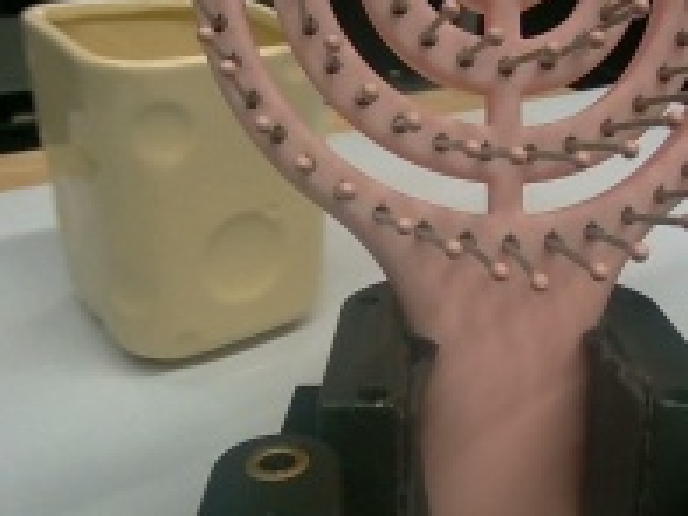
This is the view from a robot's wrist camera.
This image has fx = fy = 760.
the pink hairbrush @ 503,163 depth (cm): 8.3
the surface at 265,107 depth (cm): 8.6
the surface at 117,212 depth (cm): 24.6
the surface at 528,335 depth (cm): 8.7
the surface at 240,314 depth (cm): 27.9
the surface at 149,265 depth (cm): 25.3
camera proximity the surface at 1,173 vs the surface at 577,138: surface at 577,138
